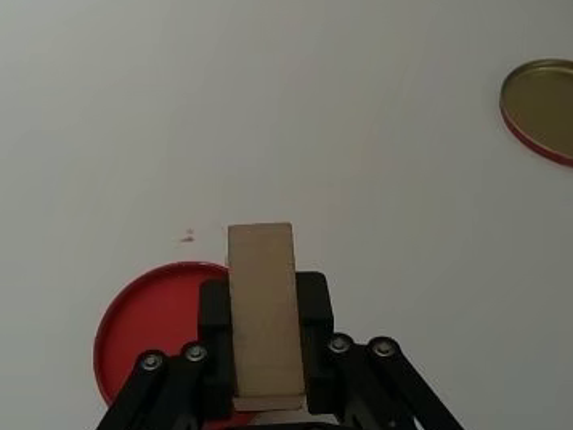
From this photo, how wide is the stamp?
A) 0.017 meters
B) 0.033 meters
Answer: A) 0.017 meters
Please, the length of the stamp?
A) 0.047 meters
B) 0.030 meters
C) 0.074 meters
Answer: A) 0.047 meters
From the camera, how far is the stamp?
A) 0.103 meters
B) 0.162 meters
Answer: B) 0.162 meters
